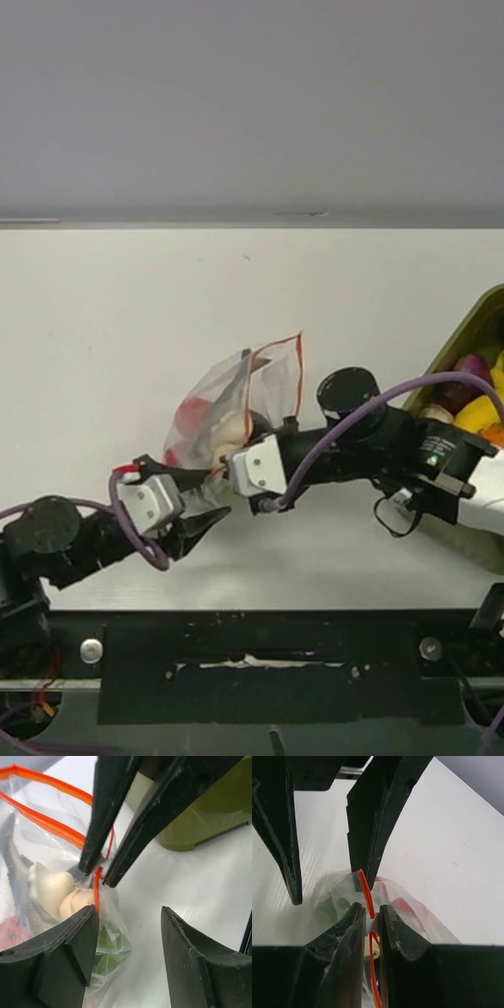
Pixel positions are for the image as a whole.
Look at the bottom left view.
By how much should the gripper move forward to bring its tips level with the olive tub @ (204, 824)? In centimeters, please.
24.8 centimetres
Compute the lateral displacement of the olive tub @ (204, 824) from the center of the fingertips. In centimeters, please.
right by 12.1 centimetres
